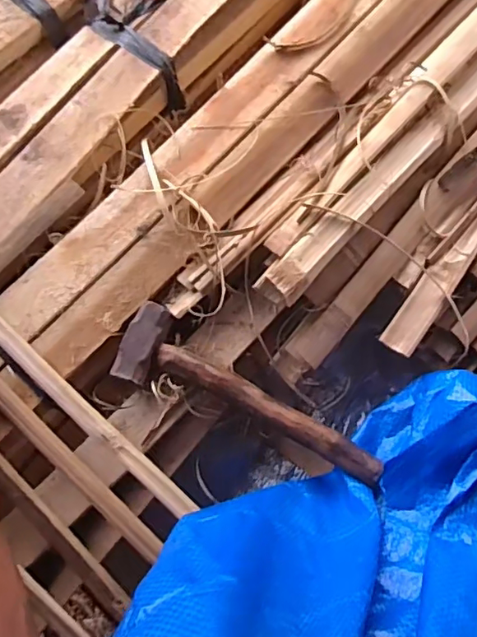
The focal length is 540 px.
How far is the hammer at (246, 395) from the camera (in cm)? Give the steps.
Opposite edges: (116, 353), (382, 466)
Physical size across the view ≈ 27.2 cm
Apparent size = √((382 − 116)² + (466 − 353)²) = 289 px
Distance = focal length × physical size ÷ apparent size = 540 × 27.2 ÷ 289 = 50.8 cm
